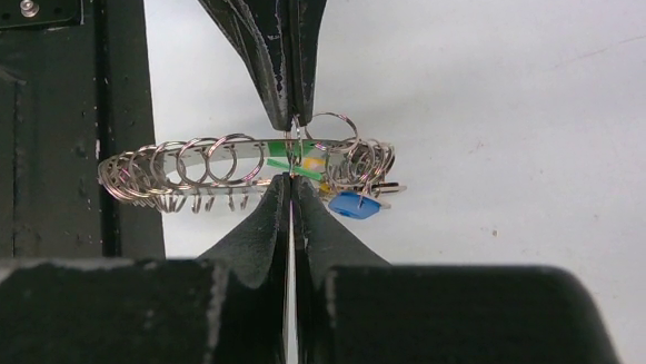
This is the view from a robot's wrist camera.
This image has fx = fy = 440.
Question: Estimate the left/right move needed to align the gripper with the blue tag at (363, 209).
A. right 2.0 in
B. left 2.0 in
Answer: A

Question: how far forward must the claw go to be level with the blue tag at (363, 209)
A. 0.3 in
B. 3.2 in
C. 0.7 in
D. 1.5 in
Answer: B

